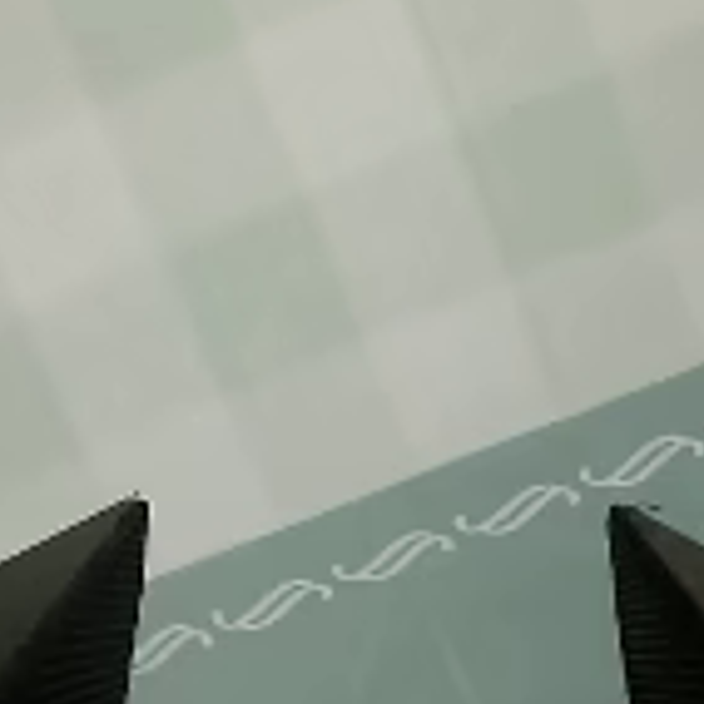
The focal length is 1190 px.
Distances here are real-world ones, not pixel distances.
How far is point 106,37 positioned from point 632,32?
12.6 cm

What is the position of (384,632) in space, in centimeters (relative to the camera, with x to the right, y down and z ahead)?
(0.9, 7.5, 31.7)

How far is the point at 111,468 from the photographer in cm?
31.2

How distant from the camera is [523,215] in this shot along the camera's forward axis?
294 mm

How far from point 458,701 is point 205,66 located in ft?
0.58

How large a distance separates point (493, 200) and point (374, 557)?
0.322 ft

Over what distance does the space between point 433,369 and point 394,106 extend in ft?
0.22

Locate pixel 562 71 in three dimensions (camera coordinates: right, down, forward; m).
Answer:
(0.051, -0.068, 0.286)

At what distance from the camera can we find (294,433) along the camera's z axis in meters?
0.31

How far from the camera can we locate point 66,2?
28.8cm

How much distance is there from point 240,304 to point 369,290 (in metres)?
0.03

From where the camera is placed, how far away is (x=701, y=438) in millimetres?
303

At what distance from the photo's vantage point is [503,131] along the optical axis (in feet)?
0.95

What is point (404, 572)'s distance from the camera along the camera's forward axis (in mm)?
314

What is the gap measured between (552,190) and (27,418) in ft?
0.48

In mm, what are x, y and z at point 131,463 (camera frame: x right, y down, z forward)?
(-57, 29, 311)

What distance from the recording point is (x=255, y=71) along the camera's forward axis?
0.29 m

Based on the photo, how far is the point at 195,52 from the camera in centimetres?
28.9
